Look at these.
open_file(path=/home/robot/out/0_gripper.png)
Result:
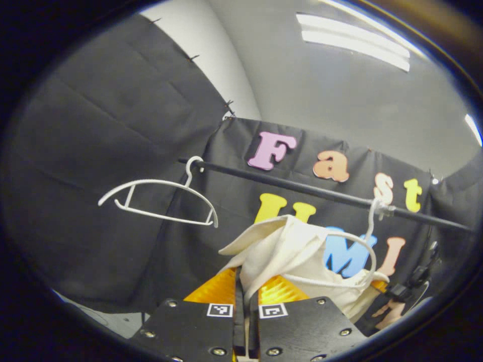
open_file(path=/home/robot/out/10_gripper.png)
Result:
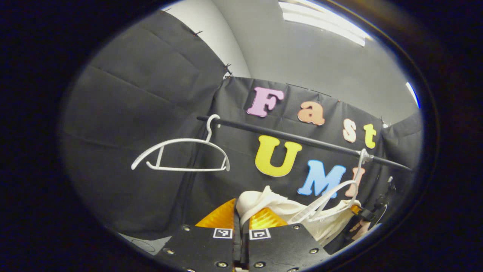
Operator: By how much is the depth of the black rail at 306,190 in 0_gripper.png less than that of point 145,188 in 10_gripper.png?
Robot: 269 millimetres.
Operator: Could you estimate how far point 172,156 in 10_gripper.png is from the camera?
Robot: 764 millimetres.
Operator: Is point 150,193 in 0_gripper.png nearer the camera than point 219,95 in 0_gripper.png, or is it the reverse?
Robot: Point 150,193 in 0_gripper.png.
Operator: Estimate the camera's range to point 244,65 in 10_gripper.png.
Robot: 2016 millimetres.
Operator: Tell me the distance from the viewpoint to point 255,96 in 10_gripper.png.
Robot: 989 millimetres.
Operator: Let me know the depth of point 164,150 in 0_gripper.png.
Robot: 865 millimetres.
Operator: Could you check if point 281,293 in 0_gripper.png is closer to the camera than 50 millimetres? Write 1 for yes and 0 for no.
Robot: 0
